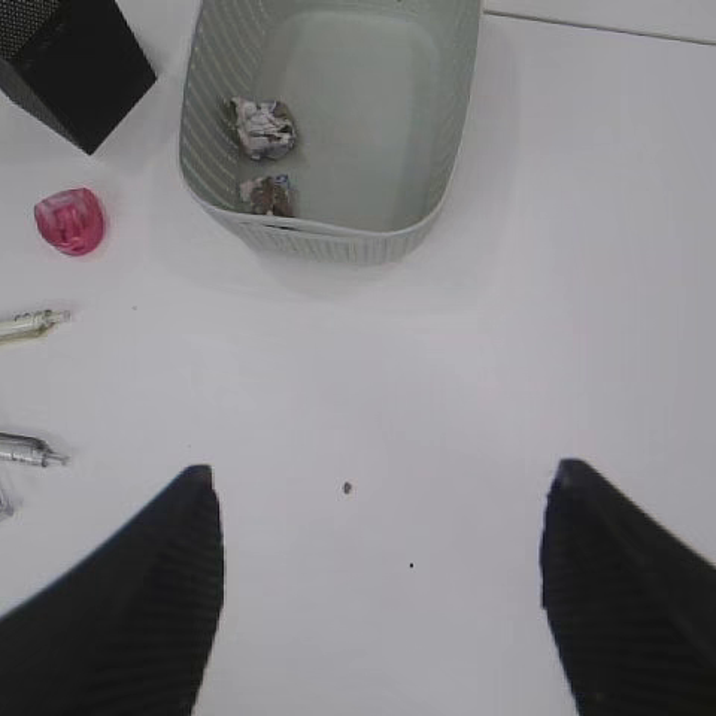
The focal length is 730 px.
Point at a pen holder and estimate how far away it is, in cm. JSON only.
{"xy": [64, 58], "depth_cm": 41.9}
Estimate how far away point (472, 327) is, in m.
0.464
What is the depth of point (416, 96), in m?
0.496
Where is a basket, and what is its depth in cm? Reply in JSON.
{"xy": [370, 75], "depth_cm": 50.1}
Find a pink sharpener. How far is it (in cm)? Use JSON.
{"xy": [72, 223], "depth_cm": 46.4}
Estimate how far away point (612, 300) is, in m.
0.466
